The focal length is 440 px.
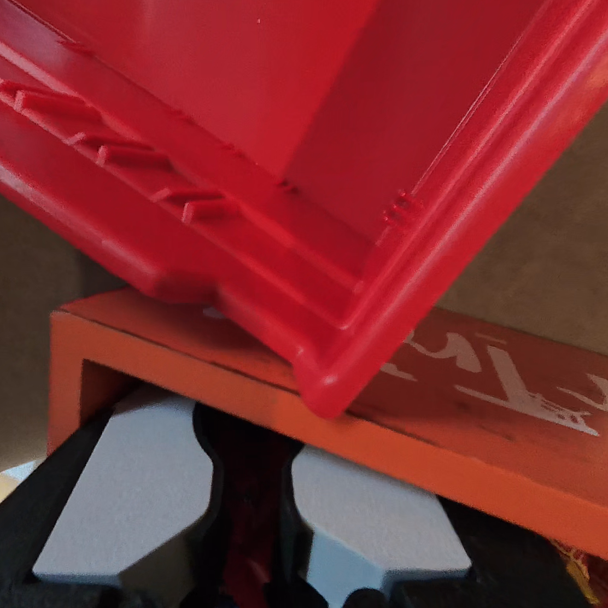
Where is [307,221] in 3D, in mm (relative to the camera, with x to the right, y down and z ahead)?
(0, -24, 138)

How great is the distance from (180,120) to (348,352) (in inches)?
4.91

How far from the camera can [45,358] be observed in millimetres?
211

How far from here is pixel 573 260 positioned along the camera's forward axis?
15.2cm

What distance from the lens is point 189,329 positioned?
0.284 feet

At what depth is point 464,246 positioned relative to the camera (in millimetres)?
60

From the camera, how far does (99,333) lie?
79 mm

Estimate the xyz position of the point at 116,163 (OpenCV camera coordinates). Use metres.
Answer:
(-0.042, -0.030, 0.099)

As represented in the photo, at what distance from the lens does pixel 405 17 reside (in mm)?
147

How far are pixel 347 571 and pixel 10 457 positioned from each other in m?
0.253

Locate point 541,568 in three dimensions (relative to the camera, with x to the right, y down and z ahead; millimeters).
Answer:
(34, 39, 64)

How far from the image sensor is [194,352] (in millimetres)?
78

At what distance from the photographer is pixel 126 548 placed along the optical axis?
0.197 ft

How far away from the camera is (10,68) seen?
0.116 m
